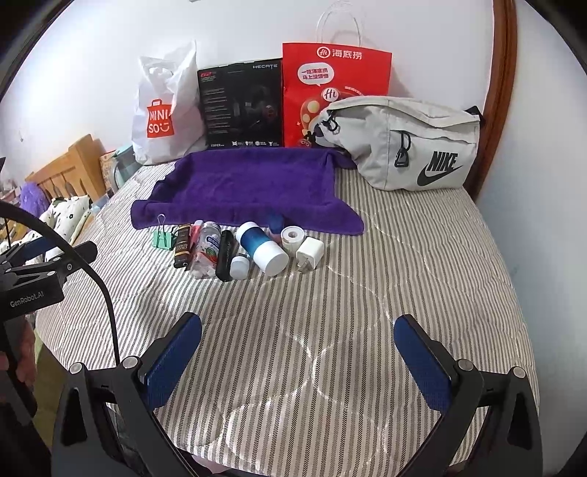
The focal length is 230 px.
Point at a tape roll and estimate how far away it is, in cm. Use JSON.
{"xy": [292, 236], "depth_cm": 29.8}
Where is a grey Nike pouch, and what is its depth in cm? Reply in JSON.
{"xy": [402, 143], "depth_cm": 33.0}
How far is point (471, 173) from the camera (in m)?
0.52
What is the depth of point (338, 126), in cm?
37.5
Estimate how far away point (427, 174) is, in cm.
36.8
